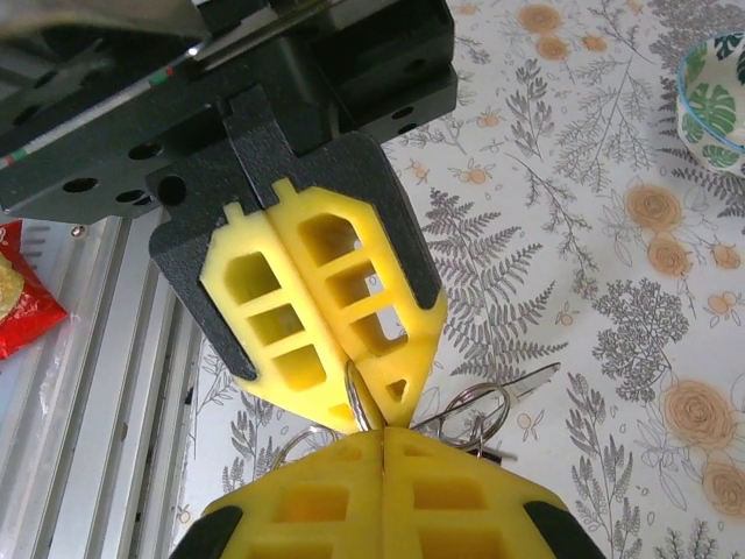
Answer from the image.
For this image, determine the depth of the patterned bowl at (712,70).
A: 34.0 cm B: 74.2 cm C: 15.6 cm
A
Where does the patterned bowl sit, left or right, with respect to the gripper?
A: left B: right
B
Quick one: in the hand's frame, is the patterned bowl up or down from the tool line, and how far?
A: down: 7.1 cm B: up: 7.1 cm
B
